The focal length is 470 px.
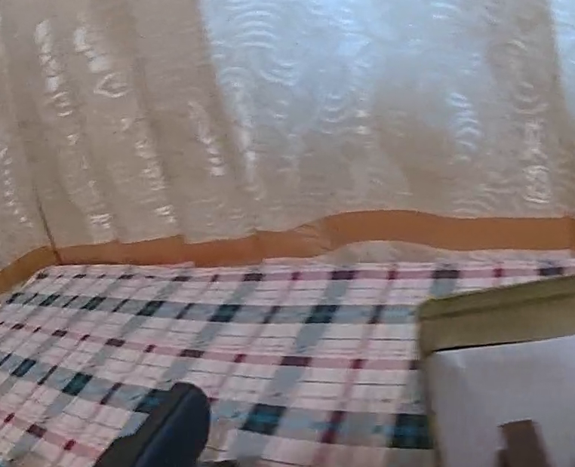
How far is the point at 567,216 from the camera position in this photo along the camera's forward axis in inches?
12.66

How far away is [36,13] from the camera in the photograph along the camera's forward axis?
16.21 inches

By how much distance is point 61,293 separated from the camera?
49.0 centimetres

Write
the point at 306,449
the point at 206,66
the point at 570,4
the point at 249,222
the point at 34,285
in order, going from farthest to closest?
the point at 34,285, the point at 249,222, the point at 206,66, the point at 570,4, the point at 306,449

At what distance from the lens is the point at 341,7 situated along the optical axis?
34.8 centimetres

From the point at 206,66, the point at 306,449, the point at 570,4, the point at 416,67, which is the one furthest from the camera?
the point at 206,66

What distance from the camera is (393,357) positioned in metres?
0.275

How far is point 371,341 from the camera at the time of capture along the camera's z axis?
297 mm

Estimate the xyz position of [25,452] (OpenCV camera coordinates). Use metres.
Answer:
(-0.190, 0.141, 0.255)

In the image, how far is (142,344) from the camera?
13.92 inches

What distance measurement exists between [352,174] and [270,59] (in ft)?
0.403

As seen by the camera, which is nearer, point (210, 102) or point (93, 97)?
point (210, 102)

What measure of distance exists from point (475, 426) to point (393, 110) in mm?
252

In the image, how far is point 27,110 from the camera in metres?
0.473

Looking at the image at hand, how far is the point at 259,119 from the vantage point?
37.8 centimetres

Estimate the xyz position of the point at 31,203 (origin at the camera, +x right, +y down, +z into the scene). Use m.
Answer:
(-0.338, -0.042, 0.536)

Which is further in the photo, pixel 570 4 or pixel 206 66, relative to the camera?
pixel 206 66

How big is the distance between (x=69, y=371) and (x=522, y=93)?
408 millimetres

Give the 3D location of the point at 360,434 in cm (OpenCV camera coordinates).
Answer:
(3.5, 10.5, 22.4)

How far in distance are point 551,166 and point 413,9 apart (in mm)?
162

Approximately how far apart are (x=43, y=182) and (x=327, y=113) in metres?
0.364

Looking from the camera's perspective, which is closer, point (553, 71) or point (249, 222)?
point (553, 71)

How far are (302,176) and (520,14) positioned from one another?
8.75 inches
